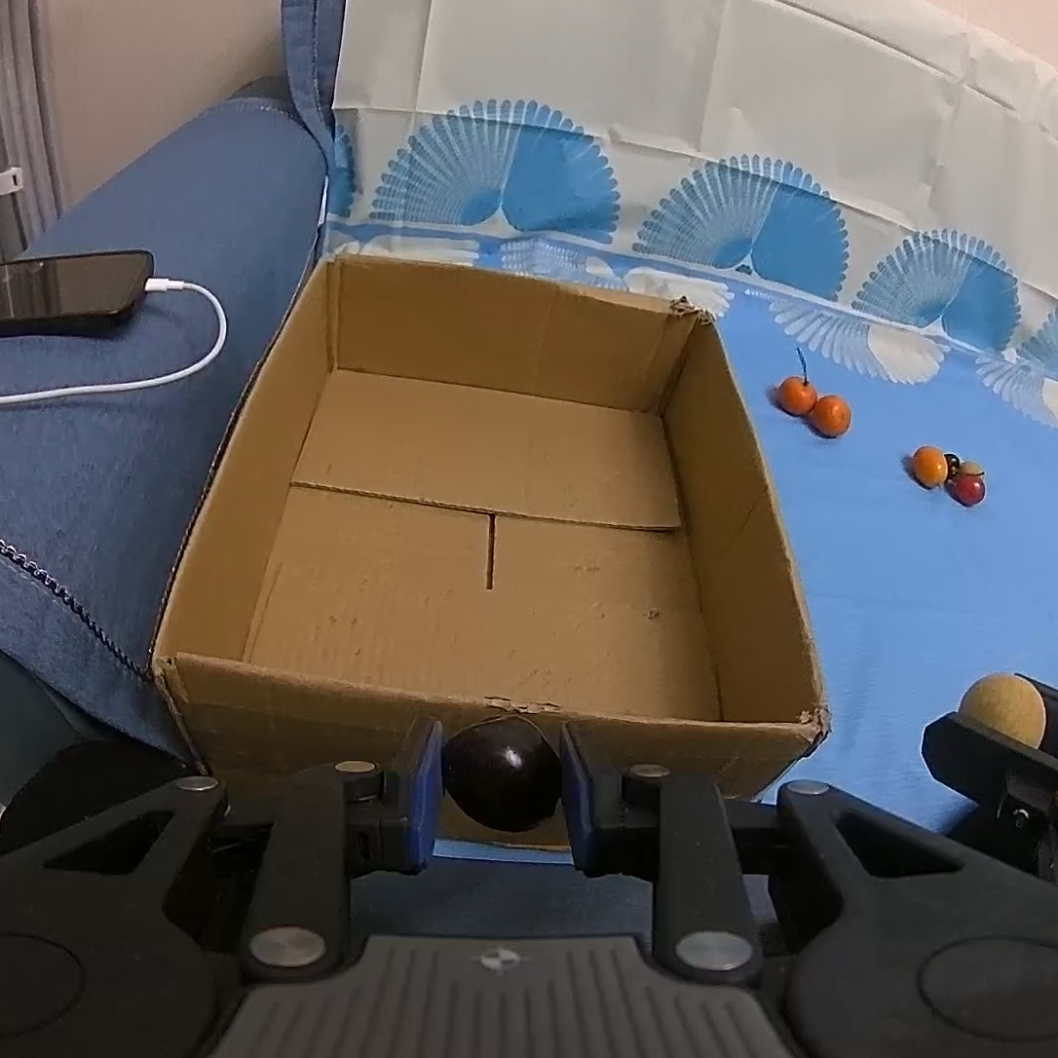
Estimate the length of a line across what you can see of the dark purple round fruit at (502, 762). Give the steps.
Actual span ≈ 2.3 cm
Endpoints: (502, 716), (502, 832)
Span in pixels = 832 − 716 = 116 px
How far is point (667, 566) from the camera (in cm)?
46.3
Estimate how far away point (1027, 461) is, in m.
0.673
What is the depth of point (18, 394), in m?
0.298
